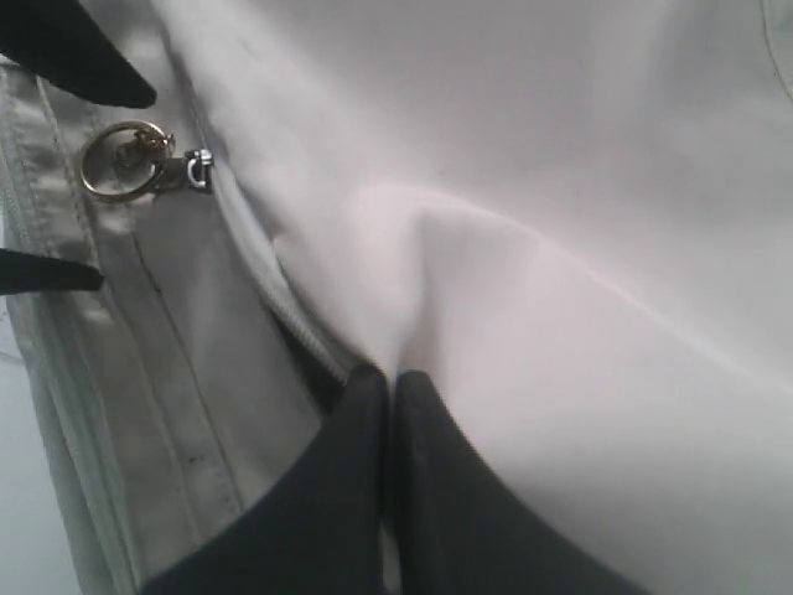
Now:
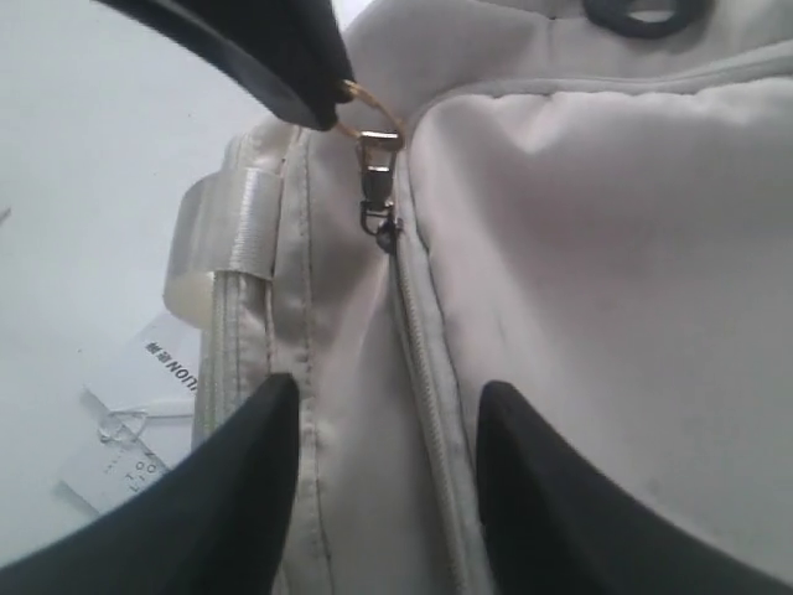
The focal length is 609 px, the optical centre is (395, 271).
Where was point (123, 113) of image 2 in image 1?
out of view
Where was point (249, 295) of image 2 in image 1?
[17, 86]
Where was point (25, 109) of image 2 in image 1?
out of view
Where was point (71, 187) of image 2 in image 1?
out of view
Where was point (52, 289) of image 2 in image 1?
out of view
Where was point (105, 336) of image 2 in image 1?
out of view
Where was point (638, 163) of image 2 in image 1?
out of view
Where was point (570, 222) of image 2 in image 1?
out of view
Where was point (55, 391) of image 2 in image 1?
out of view
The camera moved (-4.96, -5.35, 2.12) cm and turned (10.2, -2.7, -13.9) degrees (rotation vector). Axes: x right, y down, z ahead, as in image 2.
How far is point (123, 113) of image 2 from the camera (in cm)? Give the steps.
In image 1: out of view, so can't triangulate
Depth by eye ≈ 36.7 cm
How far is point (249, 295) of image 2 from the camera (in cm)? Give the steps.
In image 1: (17, 86)
Lens distortion: small
With the camera's turn undone = (17, 86) rotated by (-10.2, 2.7, 13.9) degrees = (110, 127)
Disparity in y = 127 − 295 = -168 px
Pixels from centre = 127 − 271 = -144 px
Depth = (focal length × move down − pixels from centre × move ahead) / disparity = (609 × (-5.35) − (-144) × 2.12) / (-168) = (-3258.15 − (-305.28)) / (-168) = -2952.87 / (-168) = 17.6 cm
